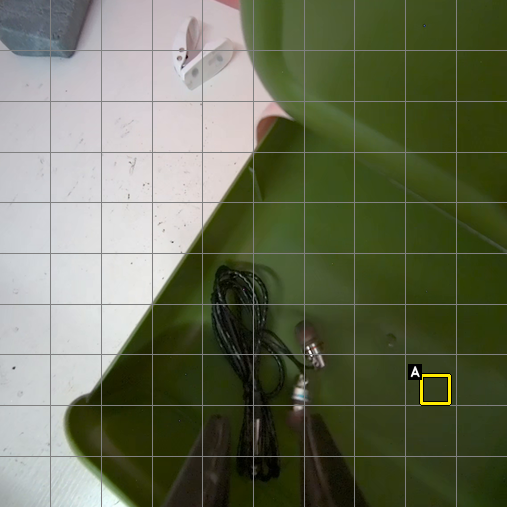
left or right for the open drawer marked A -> The open drawer marked A? right.
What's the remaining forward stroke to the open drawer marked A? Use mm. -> The open drawer marked A is 44 mm ahead.
